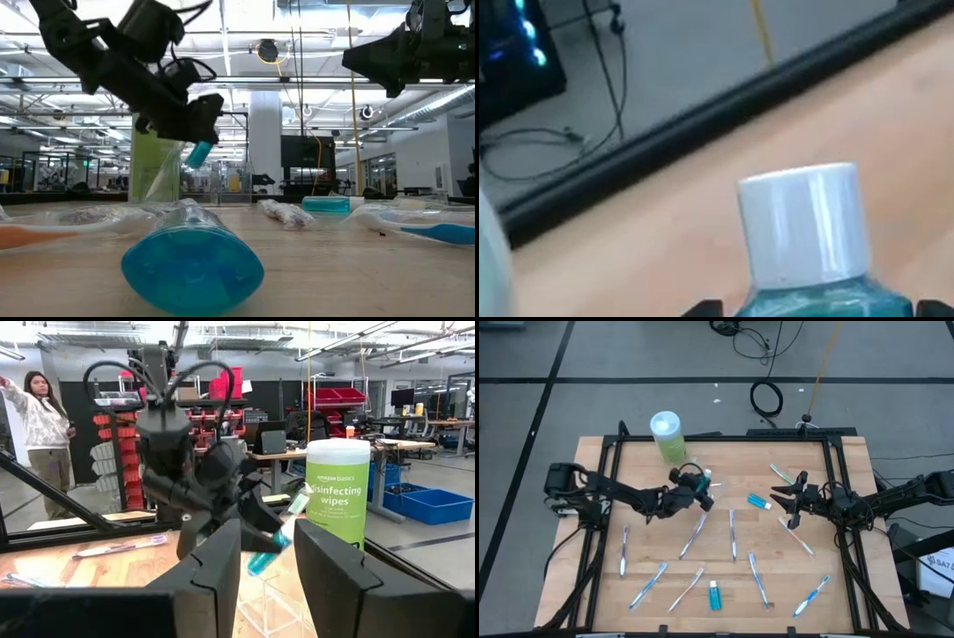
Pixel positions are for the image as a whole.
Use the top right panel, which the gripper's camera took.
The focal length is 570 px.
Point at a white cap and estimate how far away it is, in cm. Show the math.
Pixel: (801, 225)
Opposite edges: (746, 235), (864, 218)
Apparent size = √((864 - 746)² + (235 - 218)²) = 119 px
True size ≈ 2.2 cm
Distance from the camera = focal length · true size / apparent size = 570 · 2.2 / 119 = 10.5 cm
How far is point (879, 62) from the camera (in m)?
0.425
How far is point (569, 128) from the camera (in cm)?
213.4
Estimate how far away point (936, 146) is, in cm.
33.6
